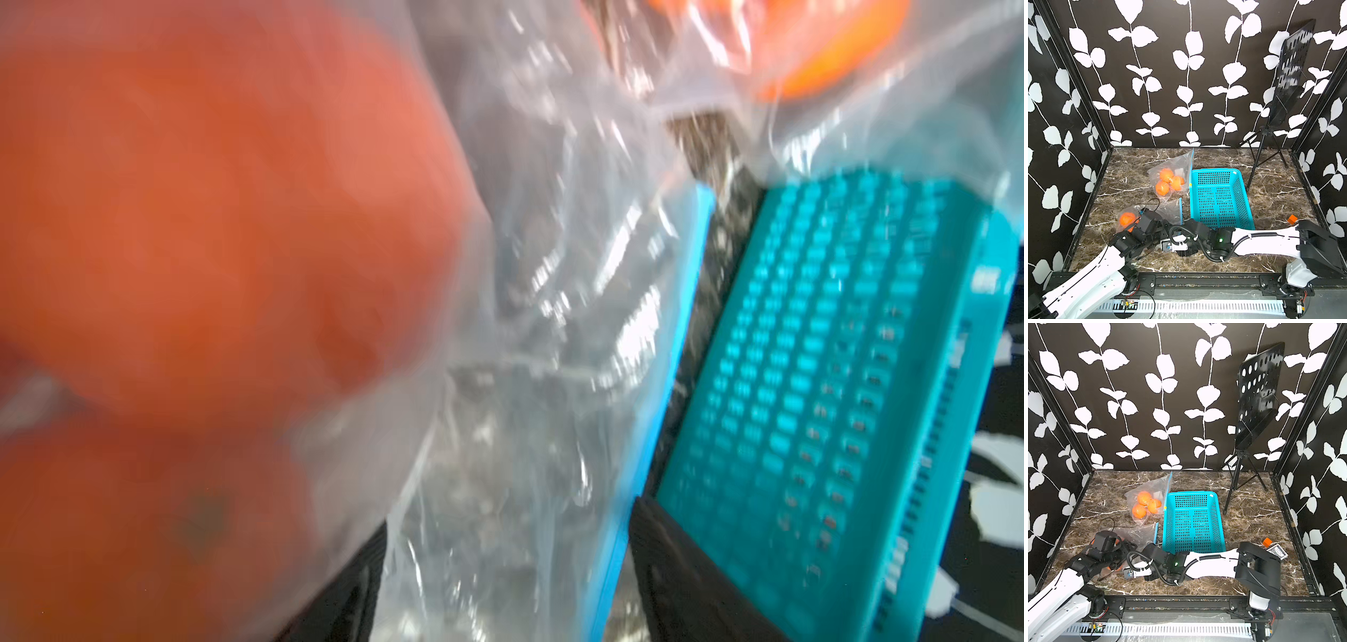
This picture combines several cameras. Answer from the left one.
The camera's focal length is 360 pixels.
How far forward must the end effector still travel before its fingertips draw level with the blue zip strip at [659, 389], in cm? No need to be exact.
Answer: 12 cm
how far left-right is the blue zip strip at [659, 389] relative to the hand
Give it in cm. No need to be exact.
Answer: 10 cm right
